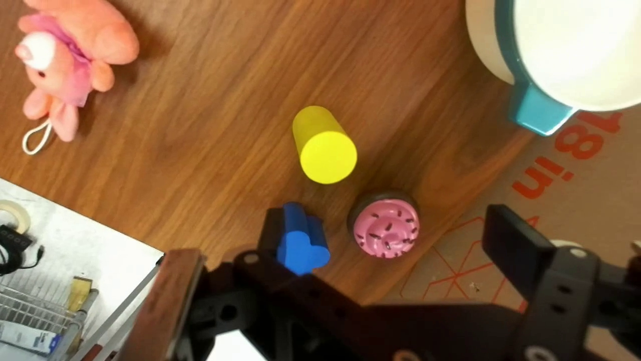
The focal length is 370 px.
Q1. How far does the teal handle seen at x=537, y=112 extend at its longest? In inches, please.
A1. It's 1.2 in long.

